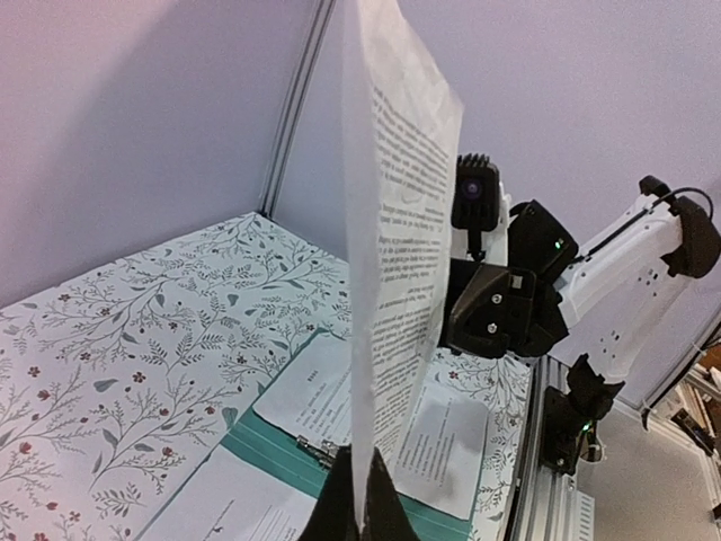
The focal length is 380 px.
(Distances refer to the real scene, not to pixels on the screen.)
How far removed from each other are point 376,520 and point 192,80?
2.163ft

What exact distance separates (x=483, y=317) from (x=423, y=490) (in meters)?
0.28

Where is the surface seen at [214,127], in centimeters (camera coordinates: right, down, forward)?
(-26.6, -25.4, 65.3)

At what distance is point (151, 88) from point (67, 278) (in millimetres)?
327

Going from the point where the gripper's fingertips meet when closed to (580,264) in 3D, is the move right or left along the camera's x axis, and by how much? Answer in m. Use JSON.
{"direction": "right", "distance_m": 0.233}

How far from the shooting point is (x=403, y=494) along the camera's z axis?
0.39m

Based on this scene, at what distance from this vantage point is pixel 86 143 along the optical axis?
0.43m

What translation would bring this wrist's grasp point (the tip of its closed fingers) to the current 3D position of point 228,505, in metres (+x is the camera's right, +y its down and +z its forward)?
(-0.129, 0.188, 0.225)

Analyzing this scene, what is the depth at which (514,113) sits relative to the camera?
2.059 feet

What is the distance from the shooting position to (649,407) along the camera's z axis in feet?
2.10

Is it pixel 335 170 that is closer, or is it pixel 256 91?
pixel 256 91

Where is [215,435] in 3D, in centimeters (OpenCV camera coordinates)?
(-16.0, 19.4, 38.7)

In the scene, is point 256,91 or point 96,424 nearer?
point 96,424

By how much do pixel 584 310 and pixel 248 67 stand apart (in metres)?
0.68

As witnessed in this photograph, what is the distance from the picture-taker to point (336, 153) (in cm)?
82.3

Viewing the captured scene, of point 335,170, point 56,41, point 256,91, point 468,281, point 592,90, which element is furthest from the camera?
point 335,170

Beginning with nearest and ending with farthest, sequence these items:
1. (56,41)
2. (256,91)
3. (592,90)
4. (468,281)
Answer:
(468,281), (56,41), (592,90), (256,91)

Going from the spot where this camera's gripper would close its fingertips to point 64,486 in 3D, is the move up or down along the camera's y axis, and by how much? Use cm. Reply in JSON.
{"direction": "down", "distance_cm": 16.6}

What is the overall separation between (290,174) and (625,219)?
72.9 cm

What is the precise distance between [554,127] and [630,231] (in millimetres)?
341

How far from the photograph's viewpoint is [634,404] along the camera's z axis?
668mm

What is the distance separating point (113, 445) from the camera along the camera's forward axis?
12.67 inches

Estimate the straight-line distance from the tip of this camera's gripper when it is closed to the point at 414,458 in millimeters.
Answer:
398

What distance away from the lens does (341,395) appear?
49.5 cm

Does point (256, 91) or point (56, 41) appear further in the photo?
point (256, 91)

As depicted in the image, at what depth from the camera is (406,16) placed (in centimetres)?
65.1

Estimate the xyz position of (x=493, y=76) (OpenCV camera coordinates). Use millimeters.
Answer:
(252, -347, 620)
